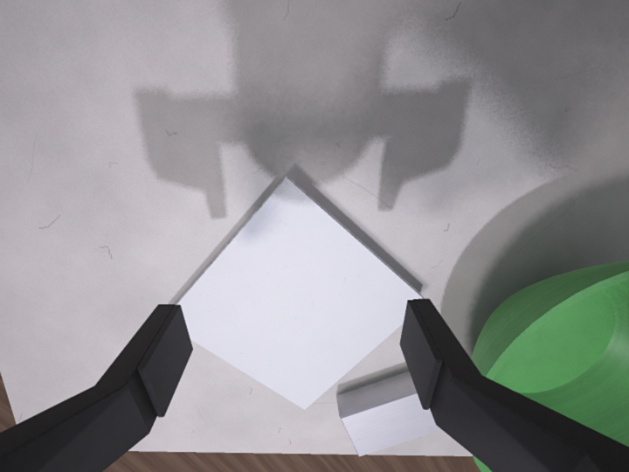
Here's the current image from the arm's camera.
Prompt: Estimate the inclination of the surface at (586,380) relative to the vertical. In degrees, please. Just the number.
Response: 42

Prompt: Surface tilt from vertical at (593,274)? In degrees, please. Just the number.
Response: 24

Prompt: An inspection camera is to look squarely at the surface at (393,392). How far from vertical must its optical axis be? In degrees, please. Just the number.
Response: 90

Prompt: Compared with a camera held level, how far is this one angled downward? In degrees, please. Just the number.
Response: 70

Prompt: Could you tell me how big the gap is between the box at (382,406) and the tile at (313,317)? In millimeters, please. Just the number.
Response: 14

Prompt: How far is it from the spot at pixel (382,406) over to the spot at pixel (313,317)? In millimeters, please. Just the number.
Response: 69

